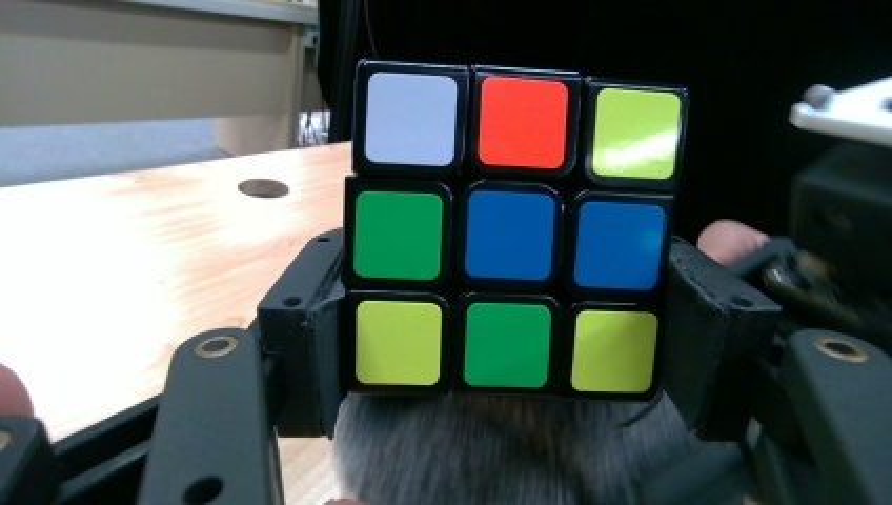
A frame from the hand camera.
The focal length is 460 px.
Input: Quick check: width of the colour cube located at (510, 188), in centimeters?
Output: I'd estimate 6.1 cm.
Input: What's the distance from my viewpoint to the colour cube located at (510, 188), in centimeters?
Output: Depth: 8.4 cm.
